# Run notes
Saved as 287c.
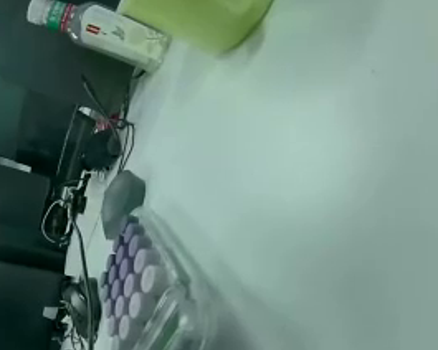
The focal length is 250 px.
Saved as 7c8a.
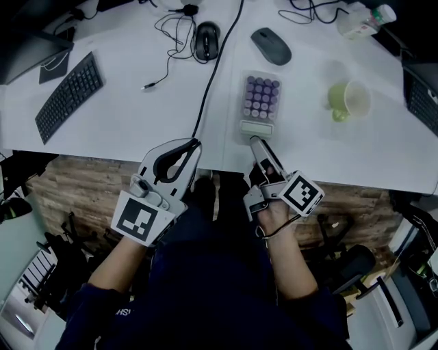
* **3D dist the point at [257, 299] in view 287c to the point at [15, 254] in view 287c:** 59.0 centimeters
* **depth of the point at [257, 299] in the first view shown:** 10.6 centimeters
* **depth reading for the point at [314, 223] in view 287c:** 10.3 centimeters
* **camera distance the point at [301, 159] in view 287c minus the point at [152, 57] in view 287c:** -24.3 centimeters
